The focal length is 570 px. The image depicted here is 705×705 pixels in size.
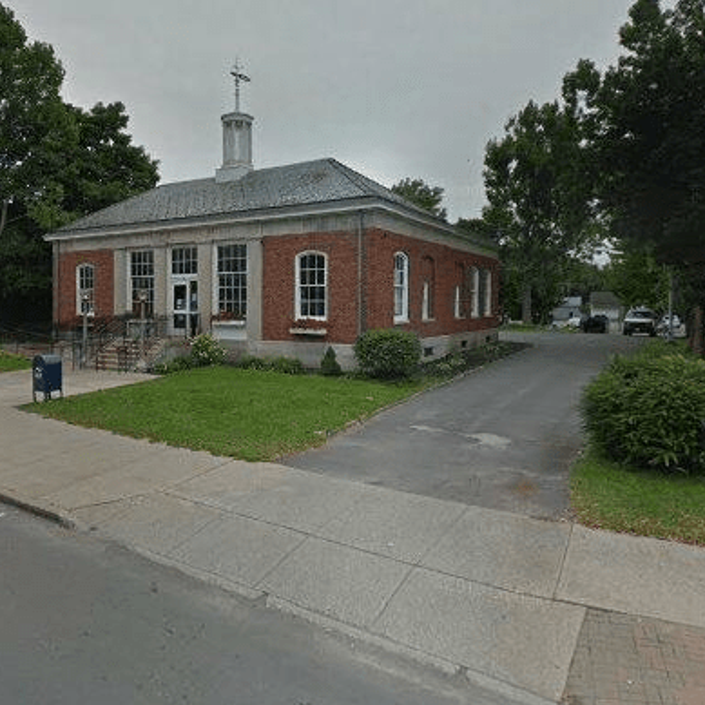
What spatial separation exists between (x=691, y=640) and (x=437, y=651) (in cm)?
183

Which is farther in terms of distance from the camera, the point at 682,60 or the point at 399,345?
the point at 682,60

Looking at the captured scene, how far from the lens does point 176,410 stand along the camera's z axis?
11.4m

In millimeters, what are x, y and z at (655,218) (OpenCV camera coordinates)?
(11725, -5444, 23886)

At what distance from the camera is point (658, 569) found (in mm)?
5783

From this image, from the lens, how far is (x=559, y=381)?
17.8m

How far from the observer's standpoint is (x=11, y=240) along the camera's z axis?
28.1 metres

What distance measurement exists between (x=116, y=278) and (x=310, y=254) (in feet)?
29.1

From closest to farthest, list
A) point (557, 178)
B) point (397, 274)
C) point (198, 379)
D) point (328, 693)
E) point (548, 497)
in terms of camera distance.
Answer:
point (328, 693) < point (548, 497) < point (198, 379) < point (397, 274) < point (557, 178)

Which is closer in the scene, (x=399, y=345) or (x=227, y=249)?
(x=399, y=345)

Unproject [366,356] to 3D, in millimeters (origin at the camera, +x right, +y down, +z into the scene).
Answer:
(312, 24, 16520)

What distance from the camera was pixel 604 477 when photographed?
8.27m

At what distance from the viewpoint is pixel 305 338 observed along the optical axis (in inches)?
717

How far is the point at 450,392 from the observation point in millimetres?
15285

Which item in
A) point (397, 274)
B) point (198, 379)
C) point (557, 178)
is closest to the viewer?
point (198, 379)

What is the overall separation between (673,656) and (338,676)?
232cm

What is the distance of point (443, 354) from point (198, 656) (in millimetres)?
19019

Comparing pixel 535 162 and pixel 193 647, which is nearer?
pixel 193 647

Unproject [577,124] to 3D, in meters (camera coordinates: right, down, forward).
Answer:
(9.34, -9.79, 24.84)

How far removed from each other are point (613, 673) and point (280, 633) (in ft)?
7.50

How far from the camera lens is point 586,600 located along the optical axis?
16.9 ft

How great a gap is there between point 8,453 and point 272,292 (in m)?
11.2

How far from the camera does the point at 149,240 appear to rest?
822 inches
